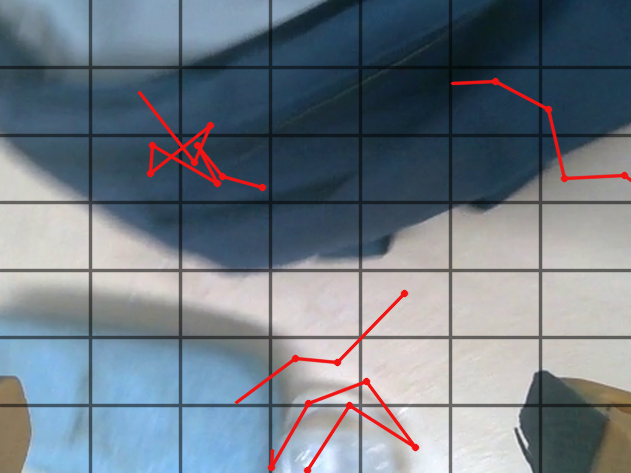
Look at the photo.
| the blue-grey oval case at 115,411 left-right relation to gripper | left |
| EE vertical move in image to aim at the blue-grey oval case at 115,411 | down |
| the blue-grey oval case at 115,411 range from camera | 212 millimeters |
